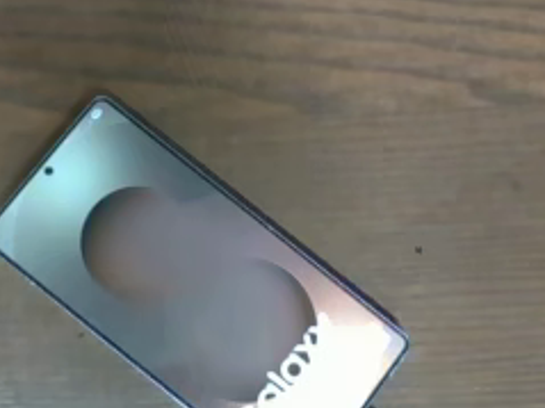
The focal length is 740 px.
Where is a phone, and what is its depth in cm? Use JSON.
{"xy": [131, 233], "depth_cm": 29.5}
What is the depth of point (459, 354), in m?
0.306
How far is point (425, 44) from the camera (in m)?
0.329
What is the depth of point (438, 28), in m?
0.331
